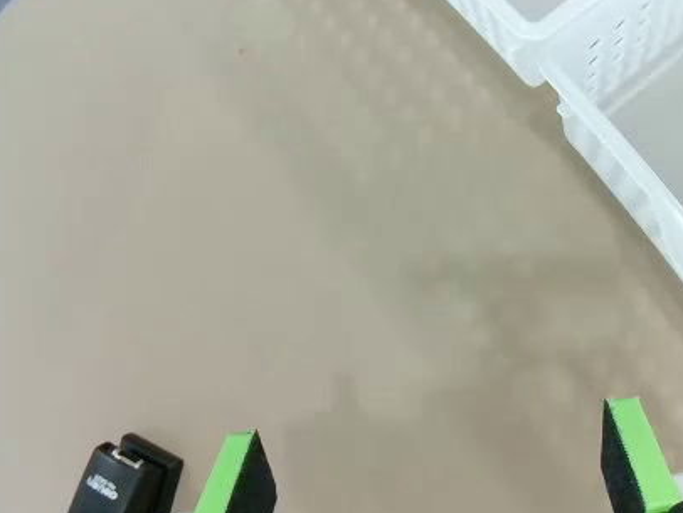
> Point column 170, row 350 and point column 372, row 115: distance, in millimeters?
143 mm
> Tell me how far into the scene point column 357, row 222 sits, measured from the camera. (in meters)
0.259 m
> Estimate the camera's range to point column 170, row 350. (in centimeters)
27.8 cm
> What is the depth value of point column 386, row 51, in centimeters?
26.3 cm
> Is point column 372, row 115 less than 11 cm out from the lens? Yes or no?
no
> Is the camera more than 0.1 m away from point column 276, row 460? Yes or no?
yes
